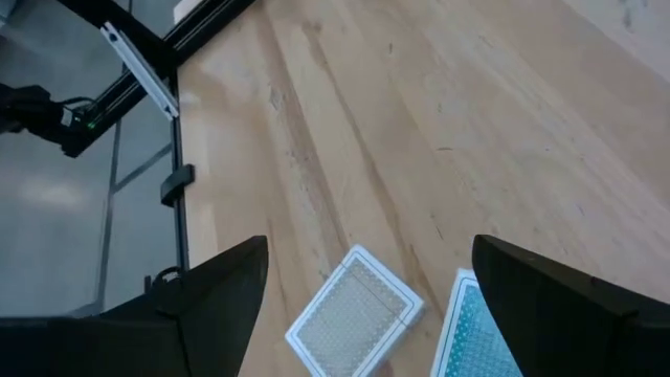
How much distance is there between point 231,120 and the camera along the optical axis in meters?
0.420

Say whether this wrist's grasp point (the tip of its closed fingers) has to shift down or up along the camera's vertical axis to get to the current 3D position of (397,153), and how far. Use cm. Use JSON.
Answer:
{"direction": "up", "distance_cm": 5.0}

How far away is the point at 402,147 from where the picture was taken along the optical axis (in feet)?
0.928

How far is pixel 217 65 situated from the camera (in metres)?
0.489

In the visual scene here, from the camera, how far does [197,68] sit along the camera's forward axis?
516mm

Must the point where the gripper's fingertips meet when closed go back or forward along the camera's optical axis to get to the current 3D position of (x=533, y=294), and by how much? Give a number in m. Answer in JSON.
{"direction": "back", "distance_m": 0.032}

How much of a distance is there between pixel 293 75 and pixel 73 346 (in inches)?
15.09

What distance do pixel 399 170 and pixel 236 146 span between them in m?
0.211

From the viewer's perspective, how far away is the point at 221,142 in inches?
16.31

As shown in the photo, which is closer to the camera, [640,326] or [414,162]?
[640,326]

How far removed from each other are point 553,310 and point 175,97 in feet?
1.841

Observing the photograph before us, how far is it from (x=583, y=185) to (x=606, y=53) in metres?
0.098

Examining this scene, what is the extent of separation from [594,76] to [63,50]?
5.057 meters

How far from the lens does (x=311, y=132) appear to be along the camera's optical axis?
34.2 centimetres

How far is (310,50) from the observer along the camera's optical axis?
1.283 feet

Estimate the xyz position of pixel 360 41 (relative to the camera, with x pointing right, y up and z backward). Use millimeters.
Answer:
(25, 158, -355)

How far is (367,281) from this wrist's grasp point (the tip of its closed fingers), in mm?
136

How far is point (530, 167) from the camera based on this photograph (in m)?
0.227

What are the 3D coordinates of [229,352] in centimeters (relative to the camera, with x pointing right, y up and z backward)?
(-2.5, -3.7, -7.8)

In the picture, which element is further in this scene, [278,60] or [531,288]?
[278,60]

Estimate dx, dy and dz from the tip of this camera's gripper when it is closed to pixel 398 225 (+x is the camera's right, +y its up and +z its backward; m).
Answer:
(0.037, -0.008, -0.150)

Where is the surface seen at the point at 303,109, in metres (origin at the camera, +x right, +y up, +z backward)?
(-0.036, 0.087, -0.361)

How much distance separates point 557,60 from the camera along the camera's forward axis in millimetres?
244

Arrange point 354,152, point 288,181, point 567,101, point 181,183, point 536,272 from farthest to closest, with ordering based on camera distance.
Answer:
point 181,183, point 288,181, point 354,152, point 567,101, point 536,272

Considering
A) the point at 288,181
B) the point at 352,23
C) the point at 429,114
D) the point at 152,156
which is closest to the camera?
the point at 429,114

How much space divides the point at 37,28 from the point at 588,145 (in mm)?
6585
